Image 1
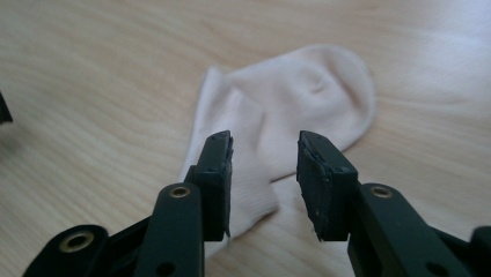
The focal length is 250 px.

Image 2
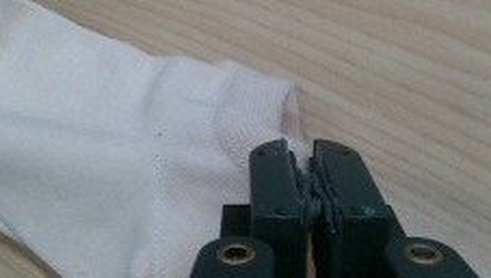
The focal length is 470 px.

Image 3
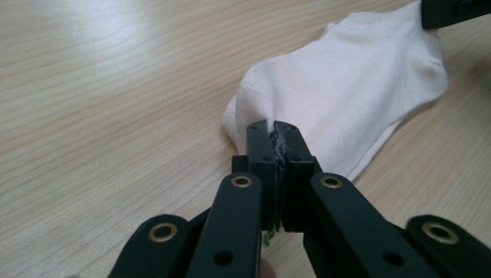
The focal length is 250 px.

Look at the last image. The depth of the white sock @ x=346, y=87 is 14.5cm.
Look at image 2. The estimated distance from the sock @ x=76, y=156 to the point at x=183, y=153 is 3.5cm.
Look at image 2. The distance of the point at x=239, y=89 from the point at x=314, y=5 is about 7.0cm.
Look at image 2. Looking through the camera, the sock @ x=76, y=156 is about 13.6cm away.
